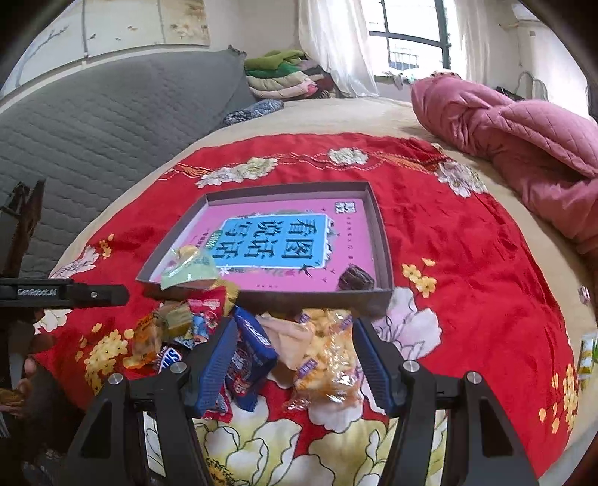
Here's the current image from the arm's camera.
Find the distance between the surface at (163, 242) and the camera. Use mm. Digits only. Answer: 300
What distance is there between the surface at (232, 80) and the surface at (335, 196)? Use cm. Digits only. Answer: 150.0
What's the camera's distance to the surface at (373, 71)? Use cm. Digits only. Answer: 189.3
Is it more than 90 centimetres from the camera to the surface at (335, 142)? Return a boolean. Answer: false
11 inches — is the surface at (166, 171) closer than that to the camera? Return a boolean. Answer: false
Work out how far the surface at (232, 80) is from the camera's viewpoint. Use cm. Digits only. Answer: 117.9
